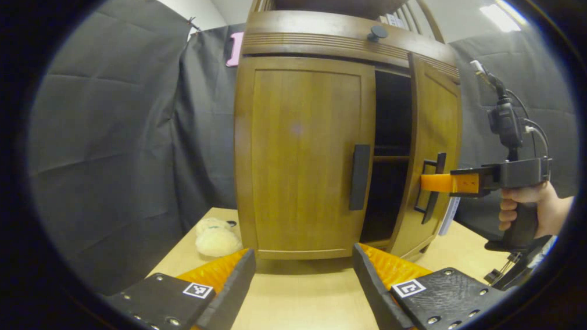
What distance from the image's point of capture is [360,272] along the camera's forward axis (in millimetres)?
108

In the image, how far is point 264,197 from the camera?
1.196 ft

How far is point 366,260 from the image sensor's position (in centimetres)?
10.6

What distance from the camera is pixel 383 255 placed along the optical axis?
0.355 ft

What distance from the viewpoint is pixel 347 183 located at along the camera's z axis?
373 mm

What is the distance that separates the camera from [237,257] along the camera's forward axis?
118 mm

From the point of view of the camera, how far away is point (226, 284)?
81 millimetres

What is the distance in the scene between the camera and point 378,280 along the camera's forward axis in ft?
0.261
